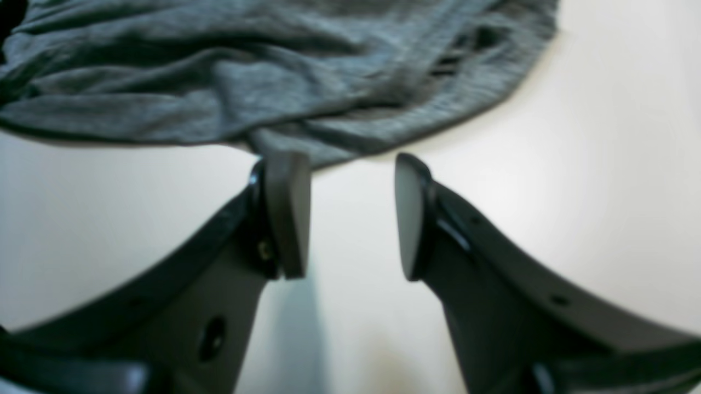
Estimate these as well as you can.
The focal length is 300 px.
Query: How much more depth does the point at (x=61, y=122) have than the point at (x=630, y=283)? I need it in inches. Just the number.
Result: 1.6
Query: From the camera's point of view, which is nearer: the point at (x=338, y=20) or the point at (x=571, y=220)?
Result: point at (x=571, y=220)
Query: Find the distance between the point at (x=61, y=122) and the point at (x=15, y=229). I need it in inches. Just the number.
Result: 3.0
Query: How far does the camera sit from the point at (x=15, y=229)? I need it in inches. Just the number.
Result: 7.7
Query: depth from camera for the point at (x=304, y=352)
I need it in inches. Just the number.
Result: 6.3
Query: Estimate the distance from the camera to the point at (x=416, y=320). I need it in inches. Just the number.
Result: 6.5
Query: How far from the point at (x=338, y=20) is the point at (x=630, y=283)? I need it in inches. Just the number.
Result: 9.7
